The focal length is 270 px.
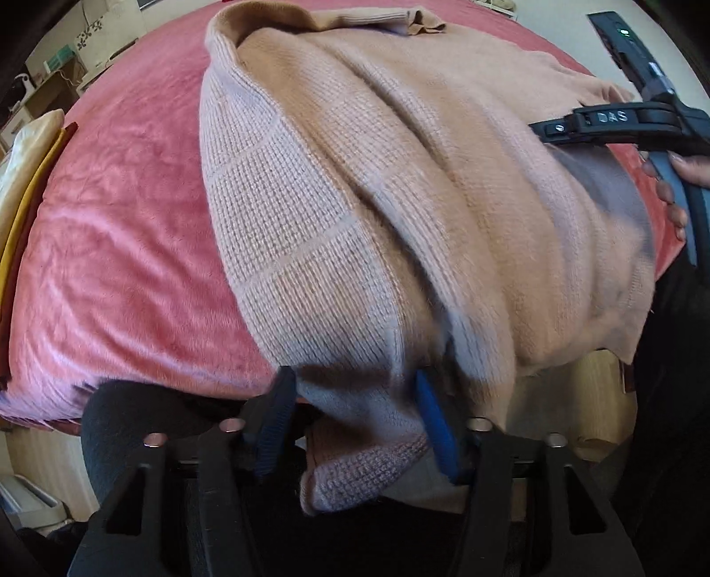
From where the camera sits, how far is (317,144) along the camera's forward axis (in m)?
0.100

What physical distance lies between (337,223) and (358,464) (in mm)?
104

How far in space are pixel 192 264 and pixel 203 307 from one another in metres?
0.032

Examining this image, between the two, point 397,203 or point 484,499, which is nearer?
point 484,499

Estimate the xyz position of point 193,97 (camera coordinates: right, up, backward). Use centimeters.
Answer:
(-18.5, 23.1, -20.9)

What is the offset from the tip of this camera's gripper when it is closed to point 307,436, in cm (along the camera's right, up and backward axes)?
(-2.5, -3.8, -0.1)

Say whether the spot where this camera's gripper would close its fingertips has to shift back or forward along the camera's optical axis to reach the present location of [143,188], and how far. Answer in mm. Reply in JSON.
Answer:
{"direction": "forward", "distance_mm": 45}

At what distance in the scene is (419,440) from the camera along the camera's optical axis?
111mm

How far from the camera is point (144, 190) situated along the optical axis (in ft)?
0.575

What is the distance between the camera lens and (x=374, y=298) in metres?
0.101

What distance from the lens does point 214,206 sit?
11.3 centimetres

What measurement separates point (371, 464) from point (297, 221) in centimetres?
11.0

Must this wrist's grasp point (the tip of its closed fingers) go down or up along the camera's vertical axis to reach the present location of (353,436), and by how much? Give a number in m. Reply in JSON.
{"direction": "down", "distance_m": 0.034}

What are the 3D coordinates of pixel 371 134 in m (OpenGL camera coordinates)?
(0.006, 0.066, -0.097)

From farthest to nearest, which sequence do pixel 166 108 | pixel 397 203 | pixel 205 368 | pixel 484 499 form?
pixel 166 108 > pixel 205 368 > pixel 397 203 > pixel 484 499

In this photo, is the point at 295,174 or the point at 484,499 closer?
the point at 484,499

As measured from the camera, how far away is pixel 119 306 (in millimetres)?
150

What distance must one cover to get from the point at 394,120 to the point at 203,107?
0.114 meters

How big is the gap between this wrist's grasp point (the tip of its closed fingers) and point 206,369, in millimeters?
90

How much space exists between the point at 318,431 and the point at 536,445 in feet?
0.344

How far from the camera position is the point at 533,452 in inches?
2.47

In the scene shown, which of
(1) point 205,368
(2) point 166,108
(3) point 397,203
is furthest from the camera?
(2) point 166,108

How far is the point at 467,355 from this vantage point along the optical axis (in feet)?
0.334

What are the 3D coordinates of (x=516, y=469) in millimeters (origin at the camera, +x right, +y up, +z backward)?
(49, -51, -61)

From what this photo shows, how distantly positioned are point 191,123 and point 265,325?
24.3 centimetres

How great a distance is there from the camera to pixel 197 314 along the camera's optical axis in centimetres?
14.9
